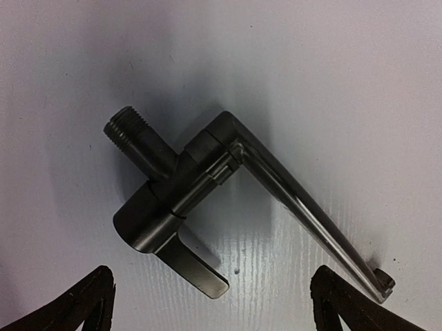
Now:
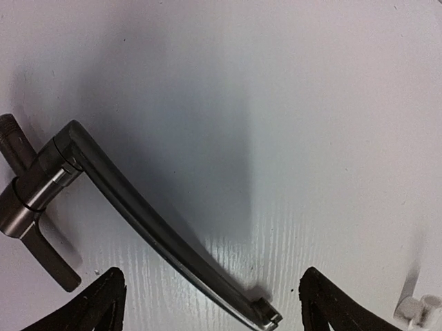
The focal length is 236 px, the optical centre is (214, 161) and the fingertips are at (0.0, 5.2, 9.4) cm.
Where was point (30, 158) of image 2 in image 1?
[171, 157]
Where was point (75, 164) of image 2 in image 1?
[238, 157]
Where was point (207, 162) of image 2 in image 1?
[343, 148]
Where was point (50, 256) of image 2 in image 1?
[194, 264]
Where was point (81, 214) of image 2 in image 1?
[220, 213]
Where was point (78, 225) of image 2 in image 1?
[217, 225]
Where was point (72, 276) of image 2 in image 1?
[221, 280]
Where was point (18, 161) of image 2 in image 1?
[155, 162]
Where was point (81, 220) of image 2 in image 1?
[219, 220]
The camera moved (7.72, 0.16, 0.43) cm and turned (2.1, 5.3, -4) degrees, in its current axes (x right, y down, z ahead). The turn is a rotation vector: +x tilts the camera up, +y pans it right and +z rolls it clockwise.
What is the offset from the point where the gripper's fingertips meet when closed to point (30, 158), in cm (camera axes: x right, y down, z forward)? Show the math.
Same point in image 1: (171, 157)
Lens distortion: too large to triangulate
Estimated depth ≈ 11.0 cm
Right of the camera ≈ -11.0 cm
Down from the camera ≈ -0.2 cm
From the fingertips = (right, down, depth) - fingertips = (-11.0, -0.2, 11.0) - (0.0, 5.2, 9.4) = (-11.0, -5.4, 1.6) cm
Between the fingers? no
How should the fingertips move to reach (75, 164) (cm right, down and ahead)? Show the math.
Same point in image 1: (238, 157)
Lens distortion: too large to triangulate
Estimated depth ≈ 11.5 cm
Right of the camera ≈ -7.7 cm
Down from the camera ≈ 0.2 cm
From the fingertips = (right, down, depth) - fingertips = (-7.7, 0.2, 11.5) - (0.0, 5.2, 9.4) = (-7.7, -5.0, 2.1) cm
Between the fingers? no
